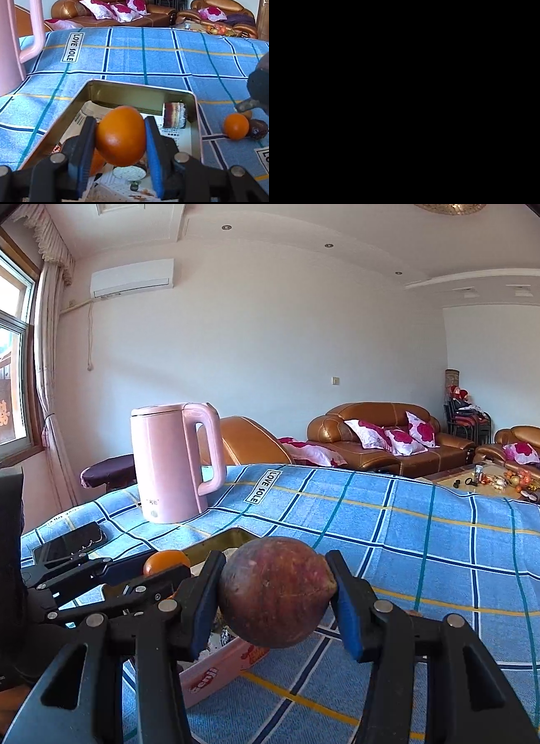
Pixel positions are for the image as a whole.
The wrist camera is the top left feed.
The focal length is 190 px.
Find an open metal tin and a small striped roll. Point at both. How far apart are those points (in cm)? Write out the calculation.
Open metal tin: at (194, 97), depth ≈ 22.5 cm
Small striped roll: at (175, 115), depth ≈ 22.0 cm
Offset in the image plane ≈ 3.3 cm
Depth offset = 22.5 - 22.0 = 0.5 cm
Distance = √(offset in the image plane² + depth offset²) = √(3.3² + 0.5²) = 3.3 cm
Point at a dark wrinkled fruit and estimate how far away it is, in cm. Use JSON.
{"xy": [258, 130], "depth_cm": 19.8}
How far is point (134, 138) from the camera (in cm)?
10.2
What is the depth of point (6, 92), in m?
0.298
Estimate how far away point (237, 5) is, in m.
3.070
